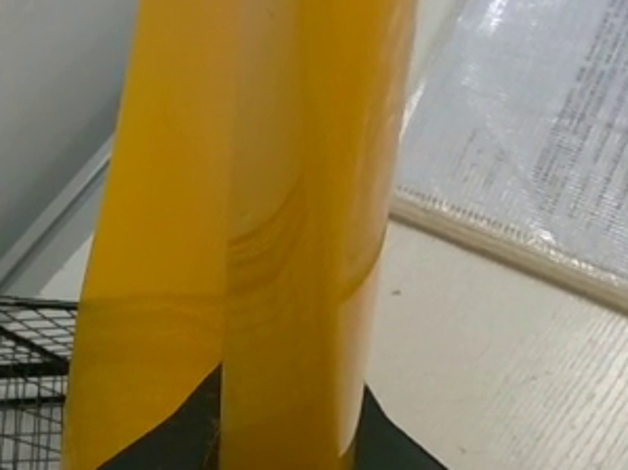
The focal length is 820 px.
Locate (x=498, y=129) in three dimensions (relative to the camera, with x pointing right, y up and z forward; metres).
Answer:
(0.103, 0.059, 0.460)

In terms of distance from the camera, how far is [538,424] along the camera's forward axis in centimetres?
39.9

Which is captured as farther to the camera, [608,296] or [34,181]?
[34,181]

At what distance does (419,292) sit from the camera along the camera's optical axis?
435 millimetres

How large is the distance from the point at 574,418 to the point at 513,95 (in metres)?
0.183

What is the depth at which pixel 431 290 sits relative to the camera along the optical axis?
435 mm

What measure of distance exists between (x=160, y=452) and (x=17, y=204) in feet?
1.504

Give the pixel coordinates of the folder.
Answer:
(303, 185)

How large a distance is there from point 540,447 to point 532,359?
0.145 ft

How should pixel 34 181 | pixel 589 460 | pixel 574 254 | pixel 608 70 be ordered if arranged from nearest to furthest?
1. pixel 589 460
2. pixel 574 254
3. pixel 608 70
4. pixel 34 181

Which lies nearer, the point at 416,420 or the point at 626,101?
the point at 416,420

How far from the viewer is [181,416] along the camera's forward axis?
10.9 cm

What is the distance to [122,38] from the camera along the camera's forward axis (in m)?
0.518

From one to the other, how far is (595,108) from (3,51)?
0.327m

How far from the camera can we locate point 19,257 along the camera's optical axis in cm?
50.8

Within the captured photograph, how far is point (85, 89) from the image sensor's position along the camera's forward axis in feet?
1.691

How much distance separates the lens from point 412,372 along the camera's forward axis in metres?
0.420

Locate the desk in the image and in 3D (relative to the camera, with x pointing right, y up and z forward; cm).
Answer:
[587,418], at (13.4, -9.0, 39.6)

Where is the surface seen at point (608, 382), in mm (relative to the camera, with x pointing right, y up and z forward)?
(145, -73, 400)
